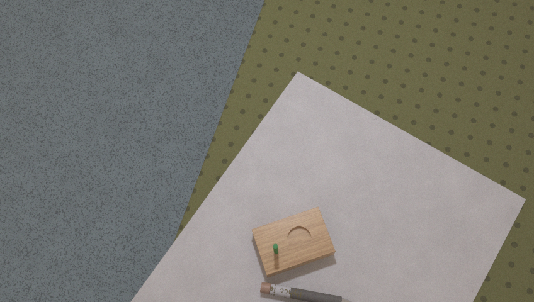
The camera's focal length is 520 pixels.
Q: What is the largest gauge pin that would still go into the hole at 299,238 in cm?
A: 3.4
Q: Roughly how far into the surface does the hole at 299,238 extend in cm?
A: 0.5
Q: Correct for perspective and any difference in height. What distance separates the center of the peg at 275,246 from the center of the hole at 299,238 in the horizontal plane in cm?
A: 3.8
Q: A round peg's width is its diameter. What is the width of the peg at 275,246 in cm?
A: 0.7
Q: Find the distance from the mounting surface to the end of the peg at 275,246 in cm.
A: 4.3
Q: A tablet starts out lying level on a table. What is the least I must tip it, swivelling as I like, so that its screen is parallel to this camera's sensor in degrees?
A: 21
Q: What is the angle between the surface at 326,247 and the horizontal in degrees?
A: 0
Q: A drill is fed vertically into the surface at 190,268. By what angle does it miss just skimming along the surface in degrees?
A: 90
